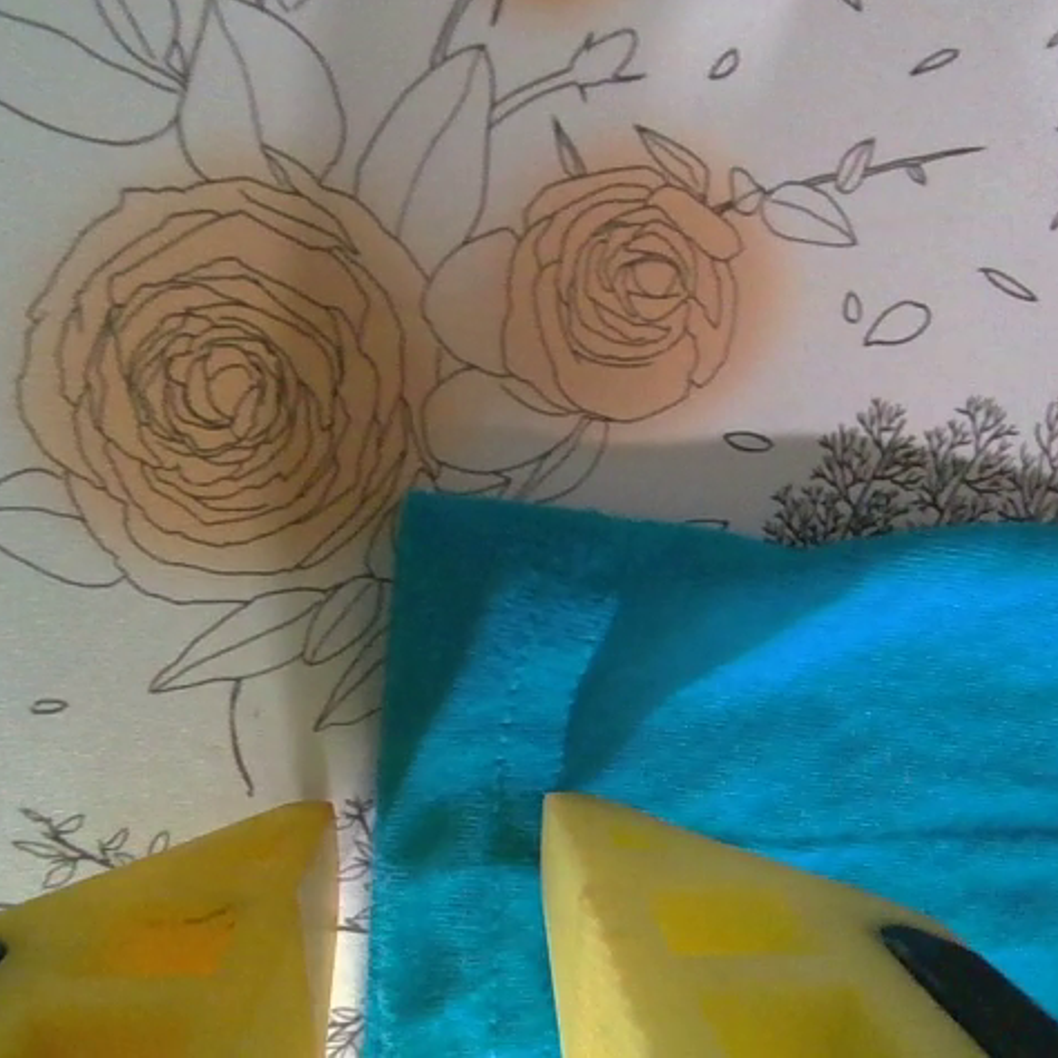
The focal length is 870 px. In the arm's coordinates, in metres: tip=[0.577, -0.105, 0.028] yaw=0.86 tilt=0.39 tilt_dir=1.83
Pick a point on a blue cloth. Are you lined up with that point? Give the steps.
Blue cloth: pixel (887, 713)
Where the gripper would land: (440, 838)
Offset right in the picture ≈ 0.053 m
Offset up in the picture ≈ 0.010 m
Picture right, in the arm's axes = (cos(yaw), sin(yaw)) = (cos(0.86), sin(0.86)) = (0.652, 0.758)
Picture up, in the arm's axes = (-sin(yaw), cos(yaw)) = (-0.758, 0.652)
Move = offset right · picture right + offset up · picture up = 0.053 · (0.652, 0.758) + 0.010 · (-0.758, 0.652) = (0.027, 0.047) m
Target = tip + move = (0.577, -0.105) + (0.027, 0.047) = (0.604, -0.058) m
Distance to move = √(0.027² + 0.047²) = 0.054 m
Lined up (within 0.02 m)? 0.054 ≥ 0.02, so no
